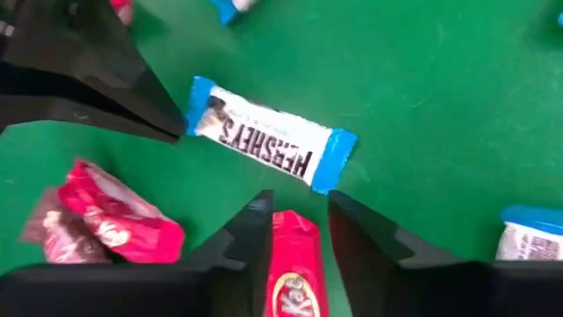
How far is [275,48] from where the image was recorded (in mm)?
161

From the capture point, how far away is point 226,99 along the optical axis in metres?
0.157

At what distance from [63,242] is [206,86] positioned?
0.423 feet

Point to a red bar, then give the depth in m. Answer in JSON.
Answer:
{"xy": [294, 263], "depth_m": 0.136}

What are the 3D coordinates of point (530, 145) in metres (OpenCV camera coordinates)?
(0.107, -0.005, 0.121)

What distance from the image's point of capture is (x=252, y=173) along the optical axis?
15.9 centimetres

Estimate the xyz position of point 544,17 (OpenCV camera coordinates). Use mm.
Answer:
(115, -61, 124)

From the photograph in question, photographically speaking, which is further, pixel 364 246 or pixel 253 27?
pixel 253 27

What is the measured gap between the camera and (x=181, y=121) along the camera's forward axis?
15.1cm

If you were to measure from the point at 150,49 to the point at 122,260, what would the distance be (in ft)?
0.449

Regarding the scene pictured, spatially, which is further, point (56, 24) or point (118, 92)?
point (118, 92)

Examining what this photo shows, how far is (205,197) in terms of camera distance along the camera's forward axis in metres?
0.167

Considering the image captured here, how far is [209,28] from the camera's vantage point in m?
0.176

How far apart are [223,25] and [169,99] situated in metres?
0.060

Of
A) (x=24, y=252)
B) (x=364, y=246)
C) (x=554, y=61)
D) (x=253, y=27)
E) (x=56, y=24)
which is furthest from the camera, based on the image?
(x=24, y=252)

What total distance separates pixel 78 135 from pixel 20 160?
0.206 ft

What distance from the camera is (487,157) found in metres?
0.126

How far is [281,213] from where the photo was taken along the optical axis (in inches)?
5.66
